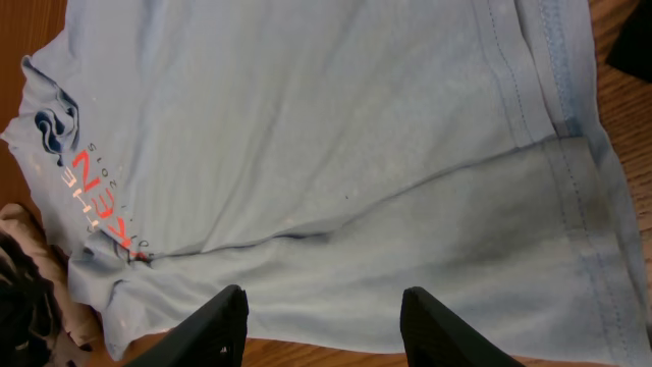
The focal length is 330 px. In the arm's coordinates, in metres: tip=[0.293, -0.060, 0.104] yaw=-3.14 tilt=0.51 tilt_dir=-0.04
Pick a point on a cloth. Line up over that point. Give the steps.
Cloth: pixel (302, 151)
Going straight down, the gripper lands at: (423, 174)
Gap right in the picture ~ -0.082 m
Gap up in the picture ~ 0.000 m
Picture right, in the arm's axes = (cos(yaw), sin(yaw)) = (cos(-3.14), sin(-3.14)) = (-1.000, -0.002)
Picture up, in the arm's axes = (-sin(yaw), cos(yaw)) = (0.002, -1.000)
Move = gap right * picture right + gap up * picture up = -0.082 * (-1.000, -0.002) + 0.000 * (0.002, -1.000) = (0.082, 0.000) m
Goal = tip + move = (0.293, -0.060) + (0.082, 0.000) = (0.375, -0.060) m
Distance to move = sqrt(0.082**2 + 0.000**2) = 0.082 m
Already lined up (within 0.02 m)? 0.082 >= 0.02, so no
